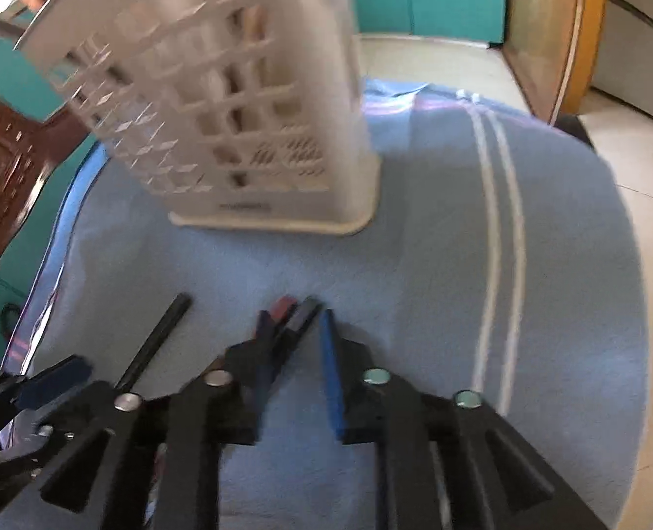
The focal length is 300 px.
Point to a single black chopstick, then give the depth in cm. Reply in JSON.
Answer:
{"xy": [158, 343], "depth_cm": 13.0}

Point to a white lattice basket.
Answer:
(254, 122)

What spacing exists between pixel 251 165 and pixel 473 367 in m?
0.115

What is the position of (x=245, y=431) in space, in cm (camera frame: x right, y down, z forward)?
(-1.9, 4.3, 6.7)

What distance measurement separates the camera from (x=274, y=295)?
0.133 m

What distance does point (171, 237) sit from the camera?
6.42 inches

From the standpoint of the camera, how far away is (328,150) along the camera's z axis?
9.5 cm

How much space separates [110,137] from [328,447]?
6.25 inches

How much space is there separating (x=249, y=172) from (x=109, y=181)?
0.164m

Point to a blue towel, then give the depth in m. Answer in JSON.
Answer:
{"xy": [426, 279], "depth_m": 0.121}

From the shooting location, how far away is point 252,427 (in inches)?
2.65

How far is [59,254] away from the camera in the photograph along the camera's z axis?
17.0cm

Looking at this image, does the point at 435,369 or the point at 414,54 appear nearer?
the point at 435,369

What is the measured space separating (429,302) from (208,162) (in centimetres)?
10.5

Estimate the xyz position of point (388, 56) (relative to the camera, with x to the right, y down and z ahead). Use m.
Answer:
(0.262, -0.804, 0.965)

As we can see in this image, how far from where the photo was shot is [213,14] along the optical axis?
0.174 ft

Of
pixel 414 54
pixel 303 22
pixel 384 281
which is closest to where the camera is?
pixel 303 22

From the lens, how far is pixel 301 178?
111mm

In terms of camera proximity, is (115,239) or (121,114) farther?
(115,239)

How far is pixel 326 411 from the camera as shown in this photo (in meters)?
0.105
